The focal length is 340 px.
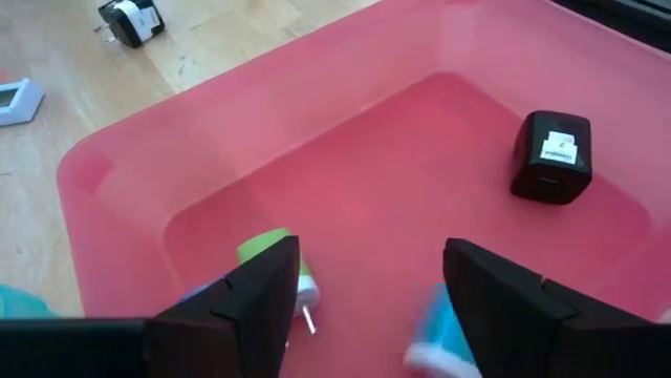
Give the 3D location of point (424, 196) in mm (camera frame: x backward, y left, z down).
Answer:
(-198, -51, 4)

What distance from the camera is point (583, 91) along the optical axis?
0.593ft

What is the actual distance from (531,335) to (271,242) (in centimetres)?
11.5

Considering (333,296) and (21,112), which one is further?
(21,112)

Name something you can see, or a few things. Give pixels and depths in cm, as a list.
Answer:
- black block (553,156): 16.5 cm

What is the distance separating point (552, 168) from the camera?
165 millimetres

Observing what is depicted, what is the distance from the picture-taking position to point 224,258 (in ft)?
0.62

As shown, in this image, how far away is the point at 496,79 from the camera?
228 millimetres

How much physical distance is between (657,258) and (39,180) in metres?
0.38

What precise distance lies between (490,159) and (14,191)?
318mm

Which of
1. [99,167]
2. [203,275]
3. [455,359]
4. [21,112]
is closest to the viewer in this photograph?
[455,359]

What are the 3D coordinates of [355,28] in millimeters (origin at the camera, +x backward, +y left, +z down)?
(-194, -11, -93)

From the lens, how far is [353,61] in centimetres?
21.0

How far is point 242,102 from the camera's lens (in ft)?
0.61

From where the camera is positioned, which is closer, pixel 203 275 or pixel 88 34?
pixel 203 275

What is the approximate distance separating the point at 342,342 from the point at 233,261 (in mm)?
74

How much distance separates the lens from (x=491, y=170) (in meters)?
0.20

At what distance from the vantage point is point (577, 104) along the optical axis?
7.32 inches
